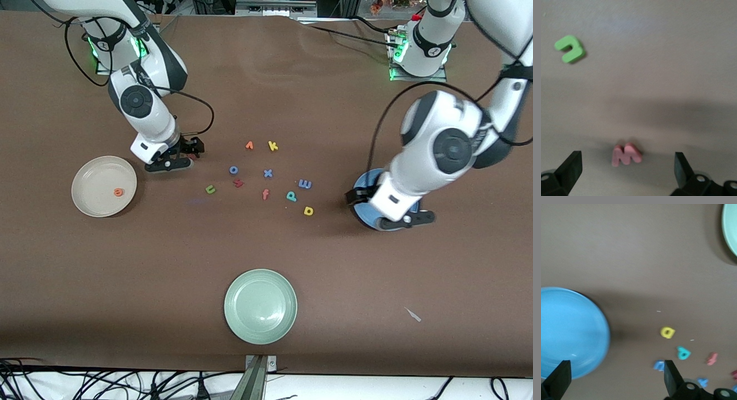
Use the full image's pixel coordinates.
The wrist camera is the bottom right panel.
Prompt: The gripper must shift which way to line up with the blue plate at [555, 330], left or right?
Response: left

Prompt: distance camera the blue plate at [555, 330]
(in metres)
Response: 0.328 meters

